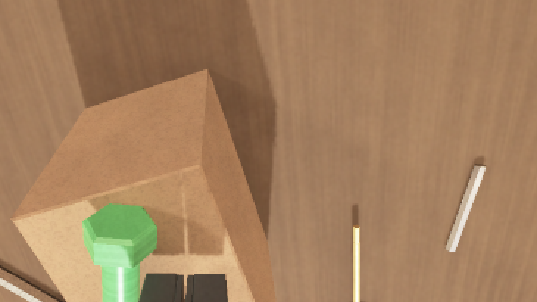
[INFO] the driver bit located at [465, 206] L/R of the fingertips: Right.
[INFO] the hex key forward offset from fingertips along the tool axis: 10 centimetres.
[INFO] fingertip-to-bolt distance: 3 centimetres.
